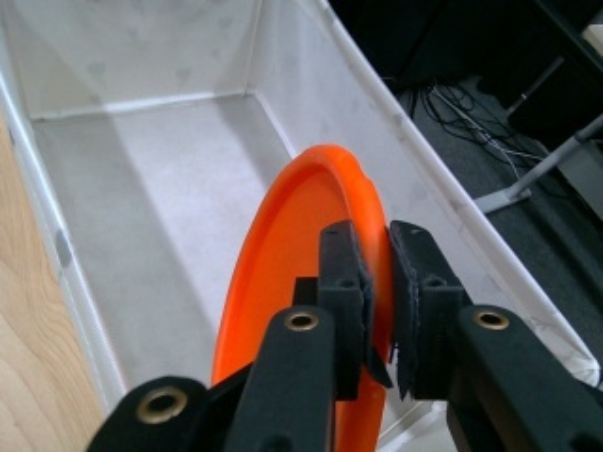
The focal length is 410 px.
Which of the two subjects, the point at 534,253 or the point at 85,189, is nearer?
the point at 85,189

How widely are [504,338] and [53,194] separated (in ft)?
0.735

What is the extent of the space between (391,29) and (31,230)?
1.359 m

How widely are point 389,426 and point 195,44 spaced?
1.486 feet

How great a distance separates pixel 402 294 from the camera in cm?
8.4

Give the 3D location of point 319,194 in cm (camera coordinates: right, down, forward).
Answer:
(0.9, -1.5, 19.5)

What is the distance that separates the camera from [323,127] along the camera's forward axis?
46.7 cm

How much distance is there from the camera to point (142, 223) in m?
0.434

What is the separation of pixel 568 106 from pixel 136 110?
1.836 metres

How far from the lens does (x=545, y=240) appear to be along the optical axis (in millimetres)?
1622

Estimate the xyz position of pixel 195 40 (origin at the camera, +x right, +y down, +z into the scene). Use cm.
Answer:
(-11.5, -20.4, 45.9)

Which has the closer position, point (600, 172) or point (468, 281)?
point (468, 281)

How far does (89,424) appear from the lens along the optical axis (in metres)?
0.337

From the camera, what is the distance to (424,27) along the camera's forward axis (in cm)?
147.5

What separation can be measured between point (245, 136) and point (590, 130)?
52.18 inches

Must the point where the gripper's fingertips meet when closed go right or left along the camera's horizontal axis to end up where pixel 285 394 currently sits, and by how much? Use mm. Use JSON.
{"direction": "left", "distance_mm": 21}

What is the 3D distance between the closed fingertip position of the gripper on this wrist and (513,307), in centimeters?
26.6

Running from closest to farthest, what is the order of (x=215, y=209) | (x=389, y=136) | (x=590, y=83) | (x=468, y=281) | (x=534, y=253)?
1. (x=468, y=281)
2. (x=389, y=136)
3. (x=215, y=209)
4. (x=590, y=83)
5. (x=534, y=253)

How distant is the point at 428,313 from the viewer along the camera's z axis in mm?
76

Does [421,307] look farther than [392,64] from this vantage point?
No

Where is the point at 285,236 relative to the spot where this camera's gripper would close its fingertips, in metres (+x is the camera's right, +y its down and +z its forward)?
(-0.027, -0.001, 0.111)

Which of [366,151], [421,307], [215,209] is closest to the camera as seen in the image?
[421,307]

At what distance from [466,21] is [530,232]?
2.908 ft

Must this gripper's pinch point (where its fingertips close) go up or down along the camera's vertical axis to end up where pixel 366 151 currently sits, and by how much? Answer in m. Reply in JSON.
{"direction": "up", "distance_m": 0.083}

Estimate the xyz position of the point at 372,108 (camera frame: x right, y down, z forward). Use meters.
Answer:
(0.069, -0.114, 0.390)

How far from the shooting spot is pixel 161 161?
1.557 feet

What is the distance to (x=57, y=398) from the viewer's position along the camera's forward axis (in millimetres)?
340
